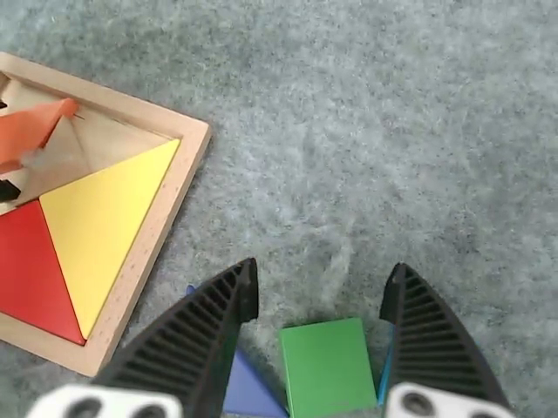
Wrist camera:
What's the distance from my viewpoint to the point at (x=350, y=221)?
approximately 0.195 m
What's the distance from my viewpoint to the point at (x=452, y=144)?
approximately 0.204 m
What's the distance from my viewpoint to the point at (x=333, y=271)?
approximately 0.190 m
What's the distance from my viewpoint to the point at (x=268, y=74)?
approximately 0.216 m
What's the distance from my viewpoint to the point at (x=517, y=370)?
approximately 0.177 m
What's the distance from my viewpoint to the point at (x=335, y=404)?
approximately 0.168 m
